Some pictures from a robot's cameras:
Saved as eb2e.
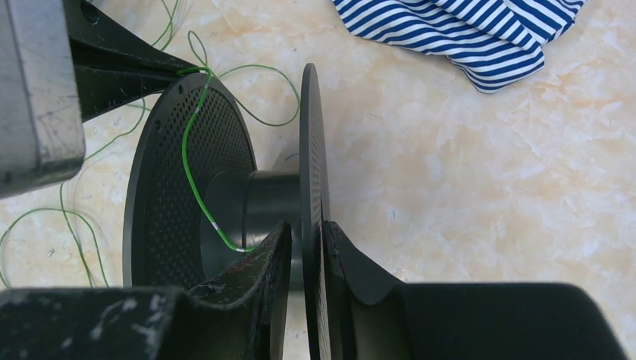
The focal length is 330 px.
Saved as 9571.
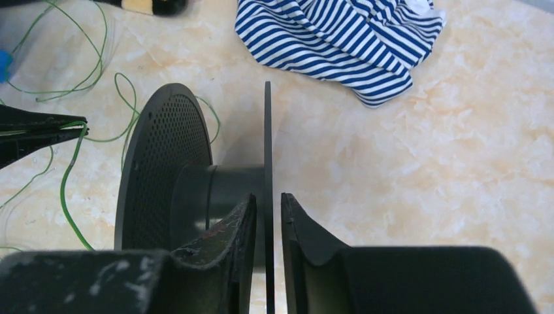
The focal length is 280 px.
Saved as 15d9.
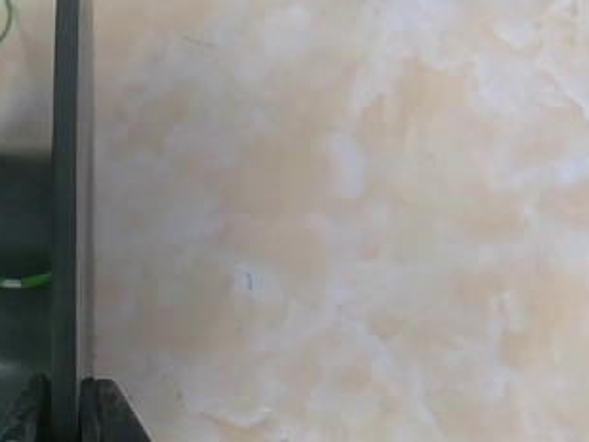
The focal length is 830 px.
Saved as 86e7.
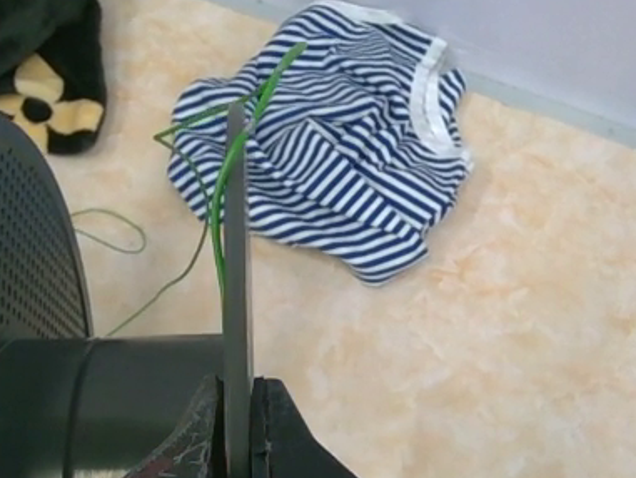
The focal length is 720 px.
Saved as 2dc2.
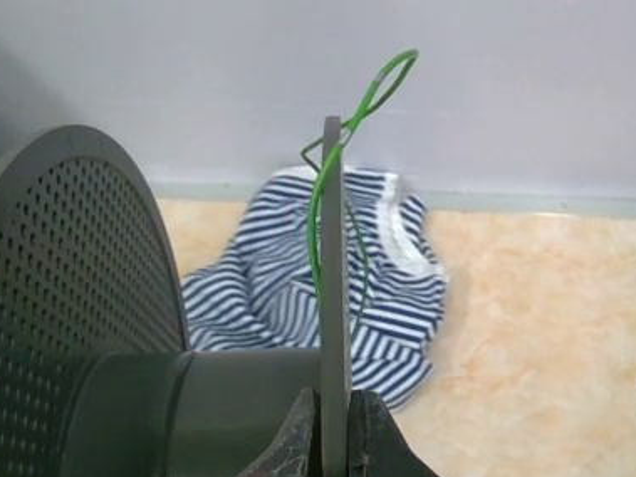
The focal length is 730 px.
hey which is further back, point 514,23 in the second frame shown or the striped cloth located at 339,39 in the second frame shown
Point 514,23 in the second frame shown
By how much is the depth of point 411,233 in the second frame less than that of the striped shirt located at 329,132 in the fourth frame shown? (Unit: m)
0.255 m
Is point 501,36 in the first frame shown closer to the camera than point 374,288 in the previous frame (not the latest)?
Yes
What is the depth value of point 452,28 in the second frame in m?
0.347 m
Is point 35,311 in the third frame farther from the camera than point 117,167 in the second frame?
No
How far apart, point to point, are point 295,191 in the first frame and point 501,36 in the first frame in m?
0.232 m
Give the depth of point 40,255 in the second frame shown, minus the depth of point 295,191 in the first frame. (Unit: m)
-0.145 m
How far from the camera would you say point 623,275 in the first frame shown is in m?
0.283 m
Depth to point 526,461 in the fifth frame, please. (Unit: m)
0.552 m
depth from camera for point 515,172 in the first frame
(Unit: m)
0.300 m
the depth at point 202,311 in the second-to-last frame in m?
0.540 m
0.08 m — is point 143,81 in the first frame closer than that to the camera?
No
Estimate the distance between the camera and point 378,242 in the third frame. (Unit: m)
0.323 m
